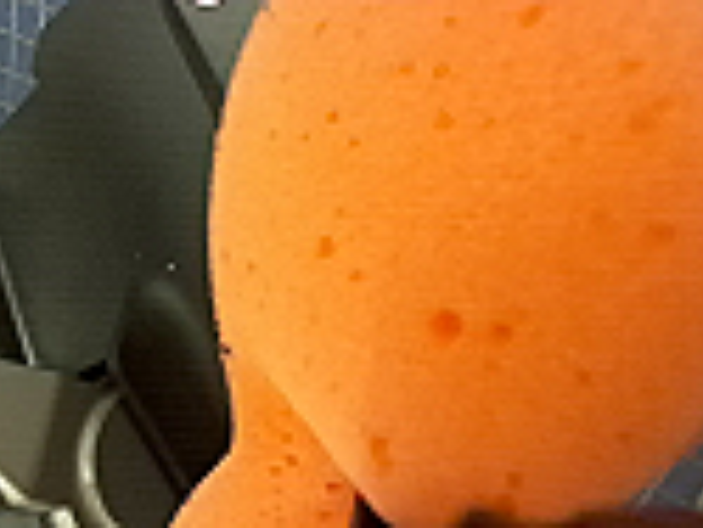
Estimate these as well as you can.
Input: What distance is the point at (149, 457) from the camera at in cm? No need to be exact.
Output: about 30 cm
Input: What distance is the point at (47, 418) from the camera at in cm? No need to be exact.
Output: about 28 cm
Input: What distance is the point at (59, 278) from the camera at in cm? No need to be exact.
Output: about 42 cm
Input: What distance is the point at (205, 446) from the camera at in cm? No need to be exact.
Output: about 31 cm
